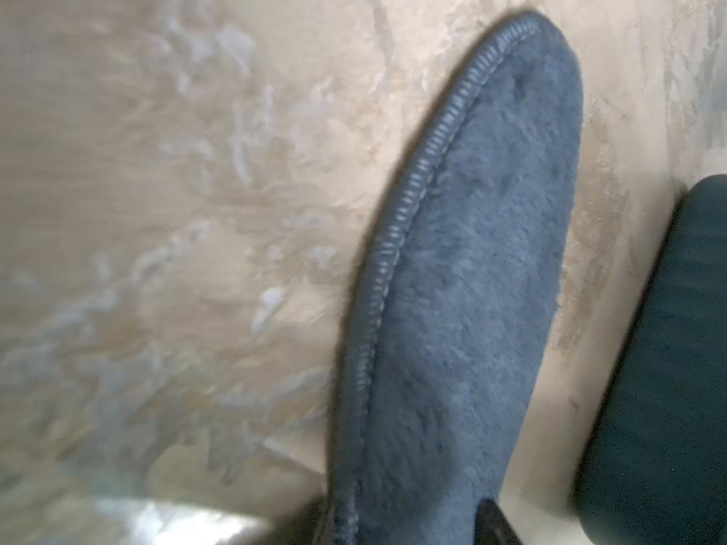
**So how far away from us is the spot at pixel <583, 454> in this picture? No need to be exact.**
19 cm

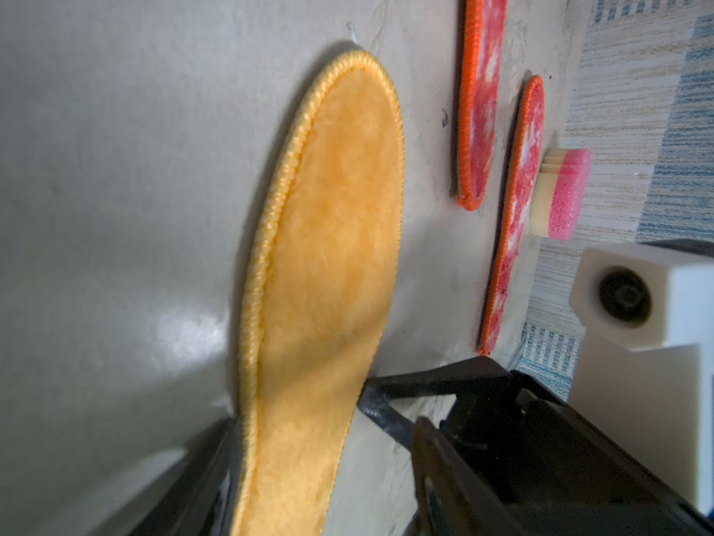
**So how far away from us is the spot at pixel <245, 465> in this picture? No need to be exact.**
9 cm

